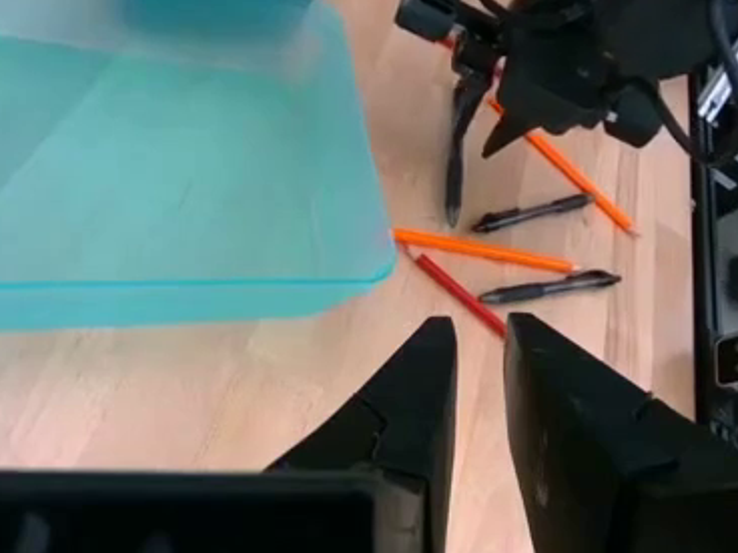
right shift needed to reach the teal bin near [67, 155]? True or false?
false
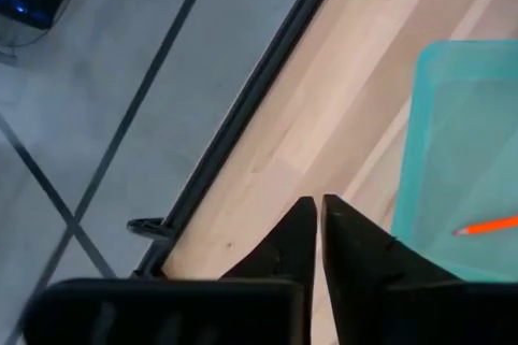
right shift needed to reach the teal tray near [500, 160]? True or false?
true
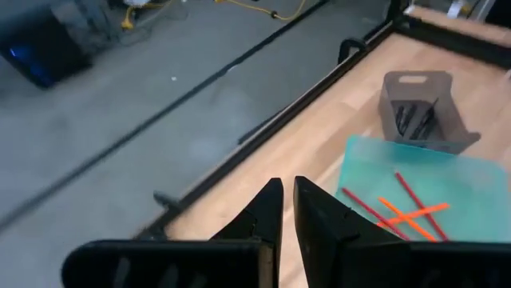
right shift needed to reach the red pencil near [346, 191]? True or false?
true
